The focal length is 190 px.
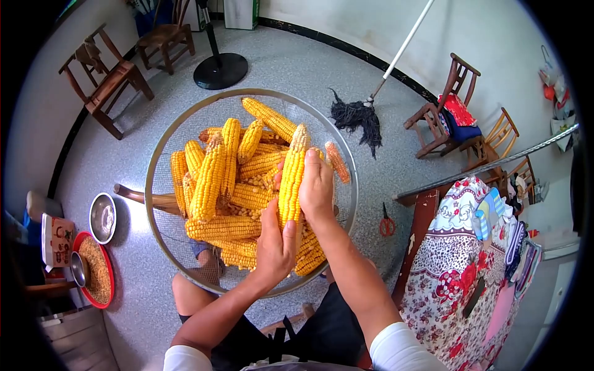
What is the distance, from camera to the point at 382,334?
0.22 metres

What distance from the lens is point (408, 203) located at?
3.213ft

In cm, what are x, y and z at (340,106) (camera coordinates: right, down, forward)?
(26.2, -47.2, 101.7)

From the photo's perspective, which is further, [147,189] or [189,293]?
[147,189]

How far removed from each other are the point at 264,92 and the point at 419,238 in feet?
2.62

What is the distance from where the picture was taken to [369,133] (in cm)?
102.1

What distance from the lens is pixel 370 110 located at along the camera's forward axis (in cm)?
101.7

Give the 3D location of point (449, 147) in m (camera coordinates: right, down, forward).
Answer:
(1.132, -0.296, 1.041)

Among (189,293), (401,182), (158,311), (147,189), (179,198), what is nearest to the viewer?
(189,293)

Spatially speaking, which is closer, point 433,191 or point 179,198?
point 179,198

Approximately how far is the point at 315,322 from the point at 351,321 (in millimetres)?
106

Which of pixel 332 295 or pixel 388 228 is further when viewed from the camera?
pixel 388 228

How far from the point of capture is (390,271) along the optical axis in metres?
0.87

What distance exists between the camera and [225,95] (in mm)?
445

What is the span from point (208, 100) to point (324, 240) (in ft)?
1.45

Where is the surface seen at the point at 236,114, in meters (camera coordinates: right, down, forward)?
(-0.314, -0.387, 0.930)

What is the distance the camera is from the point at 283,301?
751 mm

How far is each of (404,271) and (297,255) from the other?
23.04 inches

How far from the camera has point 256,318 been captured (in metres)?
0.71

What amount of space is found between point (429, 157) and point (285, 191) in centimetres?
127.5

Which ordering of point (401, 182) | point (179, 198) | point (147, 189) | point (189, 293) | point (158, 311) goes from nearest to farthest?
point (189, 293) < point (147, 189) < point (179, 198) < point (158, 311) < point (401, 182)

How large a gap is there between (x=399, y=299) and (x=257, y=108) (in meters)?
0.89

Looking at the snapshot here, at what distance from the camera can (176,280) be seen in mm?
307
